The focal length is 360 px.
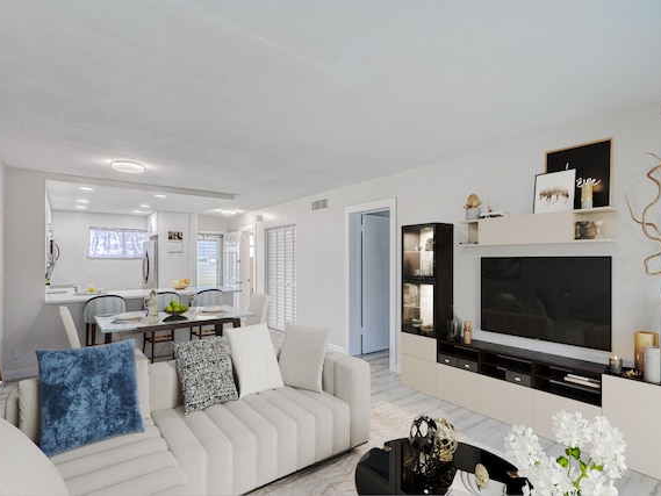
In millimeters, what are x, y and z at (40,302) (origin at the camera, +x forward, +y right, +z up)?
(4404, -3637, -685)

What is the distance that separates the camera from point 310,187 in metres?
5.43

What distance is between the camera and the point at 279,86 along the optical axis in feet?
7.52

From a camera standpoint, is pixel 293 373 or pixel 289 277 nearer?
pixel 293 373

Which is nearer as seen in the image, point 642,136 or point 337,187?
point 642,136

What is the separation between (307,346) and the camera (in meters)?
2.84

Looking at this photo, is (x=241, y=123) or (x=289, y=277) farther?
(x=289, y=277)

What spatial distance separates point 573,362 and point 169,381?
311 cm

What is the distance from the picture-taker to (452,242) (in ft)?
13.1

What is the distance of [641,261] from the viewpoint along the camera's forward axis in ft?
9.00

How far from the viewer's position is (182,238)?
742cm

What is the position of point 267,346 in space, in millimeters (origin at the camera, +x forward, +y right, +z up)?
(2832, -502, -786)

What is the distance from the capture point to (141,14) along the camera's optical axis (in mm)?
1594

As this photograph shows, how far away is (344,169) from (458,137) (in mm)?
1466

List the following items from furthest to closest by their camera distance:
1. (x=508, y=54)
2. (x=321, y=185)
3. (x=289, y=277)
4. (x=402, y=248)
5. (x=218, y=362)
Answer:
(x=289, y=277)
(x=321, y=185)
(x=402, y=248)
(x=218, y=362)
(x=508, y=54)

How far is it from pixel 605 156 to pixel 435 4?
88.2 inches

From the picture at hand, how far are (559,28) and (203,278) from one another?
8.85m

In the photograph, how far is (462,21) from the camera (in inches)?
66.2

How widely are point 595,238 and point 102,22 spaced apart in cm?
351

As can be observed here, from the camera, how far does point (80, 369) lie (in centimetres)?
197

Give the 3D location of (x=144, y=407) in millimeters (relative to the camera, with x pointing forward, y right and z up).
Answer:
(2199, -1157, -989)

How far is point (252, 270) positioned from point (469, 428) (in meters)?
5.81

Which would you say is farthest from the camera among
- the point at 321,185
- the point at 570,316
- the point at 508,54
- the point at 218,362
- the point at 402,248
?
the point at 321,185
